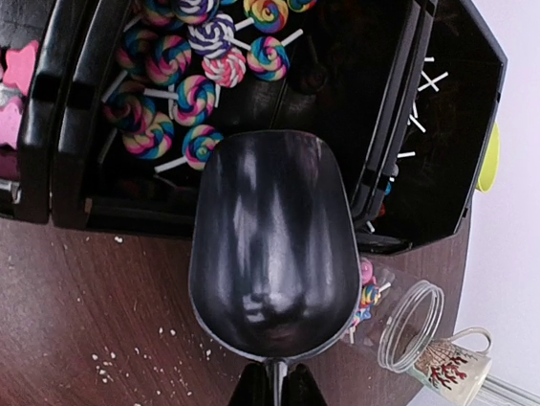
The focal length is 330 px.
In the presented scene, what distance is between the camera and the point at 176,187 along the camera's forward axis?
0.154 m

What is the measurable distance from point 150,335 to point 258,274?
160 mm

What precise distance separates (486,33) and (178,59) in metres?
0.191

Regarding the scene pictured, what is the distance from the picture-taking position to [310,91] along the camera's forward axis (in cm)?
16.9

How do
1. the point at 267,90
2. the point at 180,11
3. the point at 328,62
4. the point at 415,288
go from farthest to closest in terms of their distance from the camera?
the point at 415,288 → the point at 267,90 → the point at 328,62 → the point at 180,11

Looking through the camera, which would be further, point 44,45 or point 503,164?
point 503,164

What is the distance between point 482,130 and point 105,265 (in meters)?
0.271

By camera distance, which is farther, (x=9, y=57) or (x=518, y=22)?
(x=518, y=22)

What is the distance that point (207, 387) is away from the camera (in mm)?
247

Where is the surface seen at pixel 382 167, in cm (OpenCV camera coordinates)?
(4.9, -1.6, 13.6)

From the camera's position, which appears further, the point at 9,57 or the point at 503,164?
the point at 503,164

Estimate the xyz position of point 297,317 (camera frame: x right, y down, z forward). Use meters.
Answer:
(0.008, 0.033, 0.089)

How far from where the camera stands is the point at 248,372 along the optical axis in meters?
0.083

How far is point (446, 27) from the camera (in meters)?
0.172

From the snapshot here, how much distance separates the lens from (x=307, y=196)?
0.105 m

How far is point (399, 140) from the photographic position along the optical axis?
0.443 feet

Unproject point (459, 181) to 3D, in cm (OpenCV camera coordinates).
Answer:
(13.8, -1.6, 20.8)

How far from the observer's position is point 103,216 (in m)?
0.114

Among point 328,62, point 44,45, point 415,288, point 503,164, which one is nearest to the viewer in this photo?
point 44,45

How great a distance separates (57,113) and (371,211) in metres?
0.127

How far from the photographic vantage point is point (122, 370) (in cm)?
19.9

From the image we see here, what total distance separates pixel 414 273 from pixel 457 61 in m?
0.305

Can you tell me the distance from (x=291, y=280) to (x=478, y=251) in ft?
2.027
